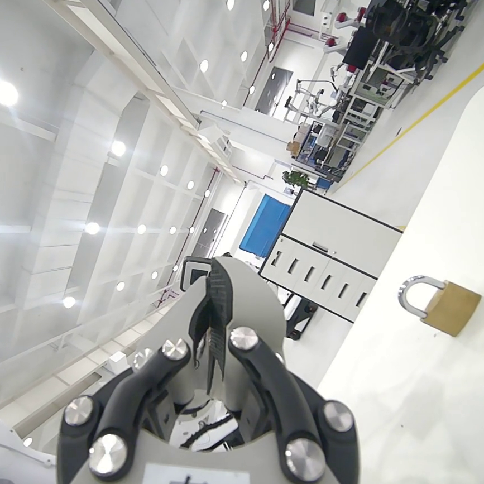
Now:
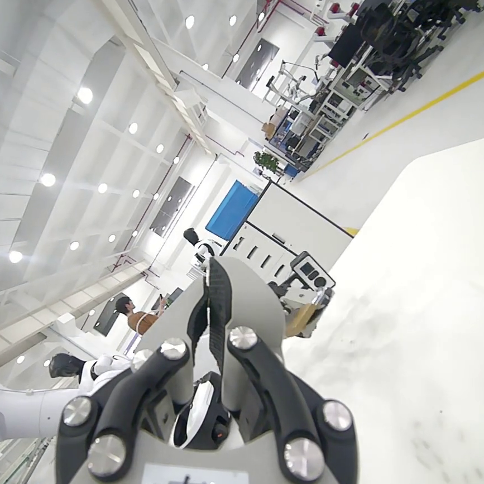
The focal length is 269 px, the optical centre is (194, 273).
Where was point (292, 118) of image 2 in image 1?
[316, 132]
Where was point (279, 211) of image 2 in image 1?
[318, 218]
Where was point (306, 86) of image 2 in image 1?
[326, 99]
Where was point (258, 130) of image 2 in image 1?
[283, 151]
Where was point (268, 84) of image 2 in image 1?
[286, 105]
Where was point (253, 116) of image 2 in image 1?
[277, 139]
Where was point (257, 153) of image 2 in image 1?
[285, 173]
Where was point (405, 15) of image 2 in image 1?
[415, 6]
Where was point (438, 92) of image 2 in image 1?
[471, 69]
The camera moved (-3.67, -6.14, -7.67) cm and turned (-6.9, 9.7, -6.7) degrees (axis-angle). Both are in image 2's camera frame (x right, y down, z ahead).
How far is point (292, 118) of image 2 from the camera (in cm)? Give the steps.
Same point in image 1: (316, 132)
Lens distortion: small
With the camera's turn undone = (316, 132) rotated by (6.9, -9.7, 6.7) degrees = (288, 112)
Disparity in y = 112 - 118 = -6 px, too small to triangulate
Depth by eye ≈ 575.2 cm
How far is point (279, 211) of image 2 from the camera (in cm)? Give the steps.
Same point in image 1: (318, 218)
Lens distortion: small
With the camera's turn undone = (318, 218) rotated by (6.9, -9.7, 6.7) degrees = (276, 200)
Disparity in y = 200 - 211 = -11 px
Pixels from centre = 200 - 273 = -73 px
Depth = (focal length * move down - pixels from centre * move ahead) / disparity = (269 * (-6.14) - (-73) * (-7.67)) / (-11) = (-1651.66 - 559.91) / (-11) = -2211.57 / (-11) = 201.1 cm
